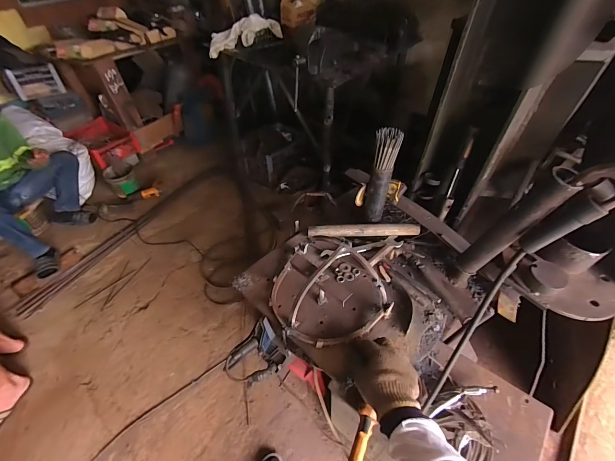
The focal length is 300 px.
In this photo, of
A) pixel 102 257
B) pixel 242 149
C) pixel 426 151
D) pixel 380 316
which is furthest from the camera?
pixel 242 149

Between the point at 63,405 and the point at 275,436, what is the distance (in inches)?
34.31

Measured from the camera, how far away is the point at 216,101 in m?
2.569

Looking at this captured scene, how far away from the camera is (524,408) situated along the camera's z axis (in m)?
0.786

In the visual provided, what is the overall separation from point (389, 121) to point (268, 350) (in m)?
1.681

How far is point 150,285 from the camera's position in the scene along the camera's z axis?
161.2cm

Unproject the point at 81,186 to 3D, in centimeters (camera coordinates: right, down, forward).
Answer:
(-143.3, -28.2, 190.7)

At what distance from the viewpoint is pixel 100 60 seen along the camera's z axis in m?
1.773

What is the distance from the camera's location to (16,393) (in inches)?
48.03

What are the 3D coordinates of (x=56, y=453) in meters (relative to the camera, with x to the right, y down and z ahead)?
(-0.930, 0.828, 1.112)

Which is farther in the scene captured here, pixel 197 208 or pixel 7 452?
pixel 197 208

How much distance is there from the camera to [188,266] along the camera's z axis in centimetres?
171.0

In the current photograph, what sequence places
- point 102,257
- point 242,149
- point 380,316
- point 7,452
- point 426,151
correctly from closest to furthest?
point 380,316 → point 426,151 → point 7,452 → point 102,257 → point 242,149

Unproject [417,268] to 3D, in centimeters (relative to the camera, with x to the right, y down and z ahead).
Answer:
(27.2, 9.3, 74.1)

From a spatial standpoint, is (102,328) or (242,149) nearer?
(102,328)

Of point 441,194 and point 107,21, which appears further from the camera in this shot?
point 107,21

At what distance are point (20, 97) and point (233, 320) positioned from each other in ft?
6.622

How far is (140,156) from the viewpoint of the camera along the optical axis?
222.7 cm

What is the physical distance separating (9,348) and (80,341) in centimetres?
25.5

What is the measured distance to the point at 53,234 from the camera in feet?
5.882

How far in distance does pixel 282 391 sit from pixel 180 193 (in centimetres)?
139.3

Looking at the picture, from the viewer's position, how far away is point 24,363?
1.314 m

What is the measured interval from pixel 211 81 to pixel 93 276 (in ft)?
5.626
